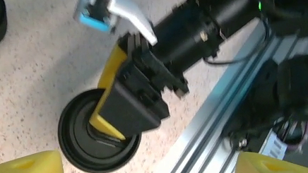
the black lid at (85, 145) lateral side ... left
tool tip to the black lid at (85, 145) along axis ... 13.7 centimeters
